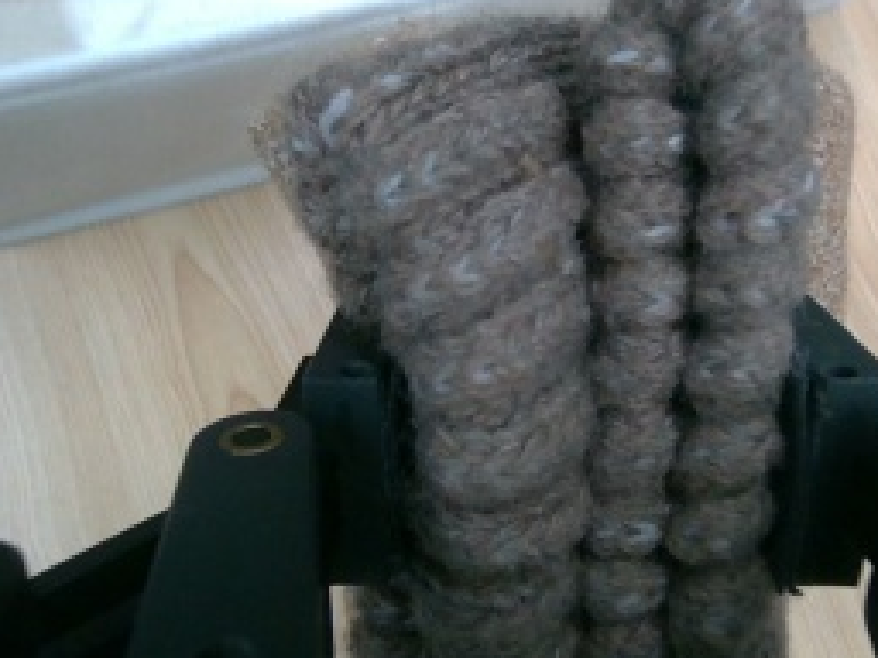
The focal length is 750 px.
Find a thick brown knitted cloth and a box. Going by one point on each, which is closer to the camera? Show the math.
Thick brown knitted cloth: at (547, 169), depth: about 7.7 cm
Box: at (56, 11), depth: about 27.7 cm
Depths: 7.7 < 27.7
Closer to the camera: thick brown knitted cloth
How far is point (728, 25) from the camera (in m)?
0.073
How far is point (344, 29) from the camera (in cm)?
20.6
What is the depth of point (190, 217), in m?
0.281
